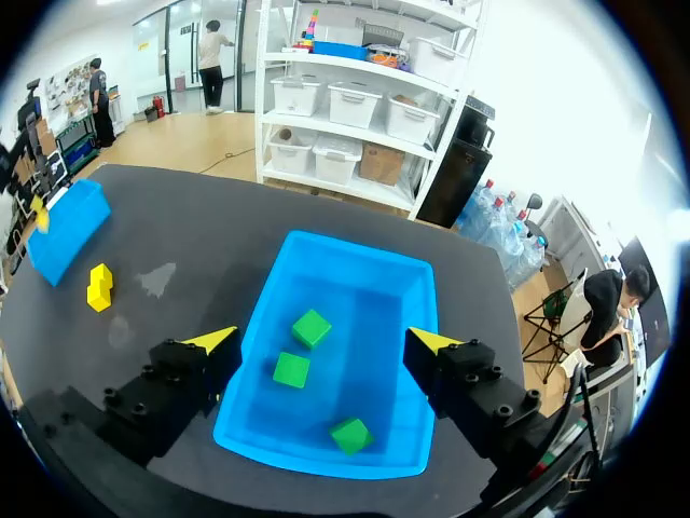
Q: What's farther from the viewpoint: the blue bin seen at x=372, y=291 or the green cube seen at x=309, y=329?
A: The blue bin.
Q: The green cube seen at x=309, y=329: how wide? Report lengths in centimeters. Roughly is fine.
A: 4 centimeters.
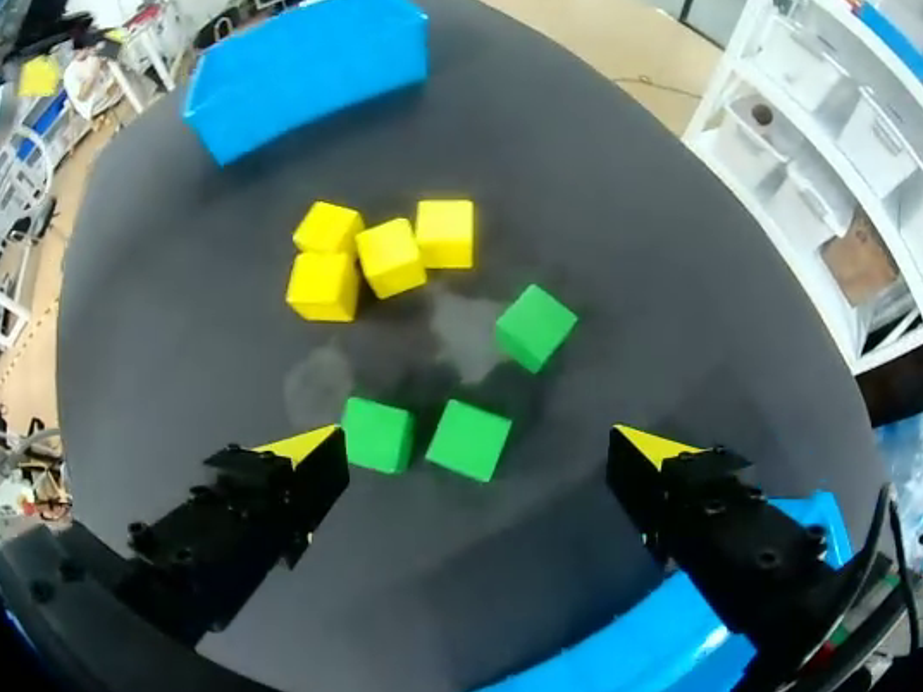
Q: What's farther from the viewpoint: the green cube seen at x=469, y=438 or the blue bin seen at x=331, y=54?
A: The blue bin.
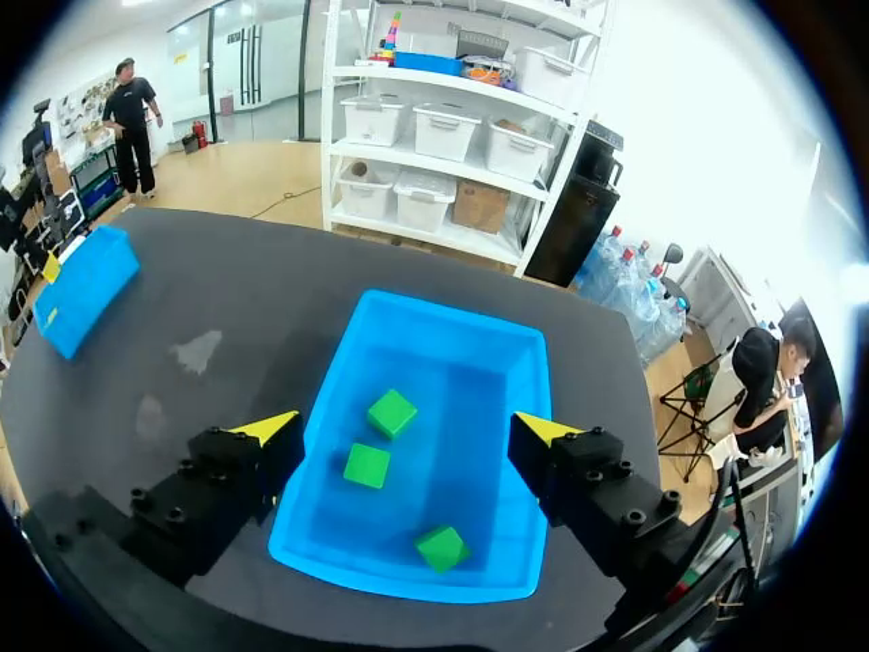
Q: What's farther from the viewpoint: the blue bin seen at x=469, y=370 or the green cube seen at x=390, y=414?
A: The blue bin.
